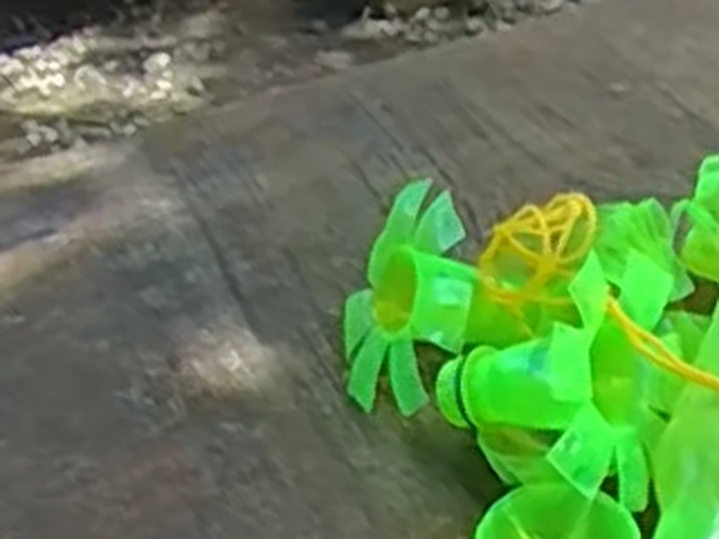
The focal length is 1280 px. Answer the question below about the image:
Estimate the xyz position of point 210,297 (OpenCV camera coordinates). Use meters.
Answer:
(-0.069, 0.013, 0.595)

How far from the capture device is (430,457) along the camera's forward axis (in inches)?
19.87

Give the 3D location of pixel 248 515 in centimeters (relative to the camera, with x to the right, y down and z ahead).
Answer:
(-4.2, 9.4, 48.7)

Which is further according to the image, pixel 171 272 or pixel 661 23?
pixel 661 23

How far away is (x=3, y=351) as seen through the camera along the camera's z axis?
573mm

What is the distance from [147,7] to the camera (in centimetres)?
262.0

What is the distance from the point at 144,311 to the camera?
1.935 feet

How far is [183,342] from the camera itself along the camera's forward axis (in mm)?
566

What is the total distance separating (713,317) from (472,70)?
0.302m

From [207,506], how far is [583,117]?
0.325m

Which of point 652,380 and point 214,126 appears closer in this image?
point 652,380

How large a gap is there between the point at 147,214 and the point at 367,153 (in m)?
0.123

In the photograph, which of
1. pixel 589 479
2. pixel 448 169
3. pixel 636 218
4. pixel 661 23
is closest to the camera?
pixel 589 479

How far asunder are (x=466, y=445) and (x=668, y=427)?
9.1 centimetres

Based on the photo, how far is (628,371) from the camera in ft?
1.539

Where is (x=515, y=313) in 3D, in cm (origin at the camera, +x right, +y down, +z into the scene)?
(6.2, 1.8, 50.9)

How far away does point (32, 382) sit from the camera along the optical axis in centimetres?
55.5

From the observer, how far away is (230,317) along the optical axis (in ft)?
1.908

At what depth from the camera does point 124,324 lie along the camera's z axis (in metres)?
0.584

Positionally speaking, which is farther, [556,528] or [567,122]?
[567,122]

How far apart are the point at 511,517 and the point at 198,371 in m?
0.167

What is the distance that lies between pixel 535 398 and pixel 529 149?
24.5 cm

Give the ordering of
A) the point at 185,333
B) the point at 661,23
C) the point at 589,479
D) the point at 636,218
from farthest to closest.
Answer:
the point at 661,23 > the point at 185,333 > the point at 636,218 > the point at 589,479
